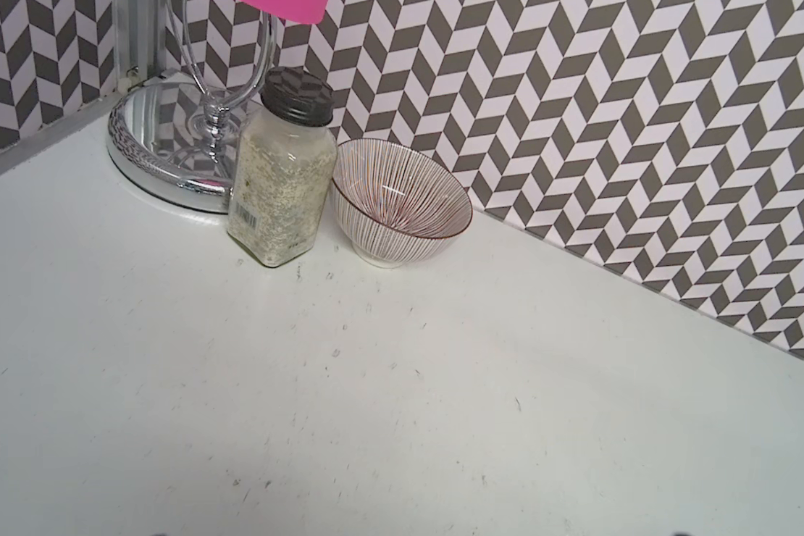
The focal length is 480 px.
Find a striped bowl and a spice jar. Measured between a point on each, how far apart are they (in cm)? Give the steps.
Striped bowl: at (402, 204), depth ~ 41.4 cm
Spice jar: at (280, 169), depth ~ 29.2 cm
Offset across the image ~ 7.3 cm
Depth offset = 41.4 - 29.2 = 12.2 cm
Total distance = sqrt(offset across the image**2 + depth offset**2) = sqrt(7.3**2 + 12.2**2) = 14.2 cm
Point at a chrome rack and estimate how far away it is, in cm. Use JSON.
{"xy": [149, 140], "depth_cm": 36.9}
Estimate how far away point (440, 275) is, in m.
0.415
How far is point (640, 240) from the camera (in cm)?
53.2
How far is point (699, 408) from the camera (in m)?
0.423
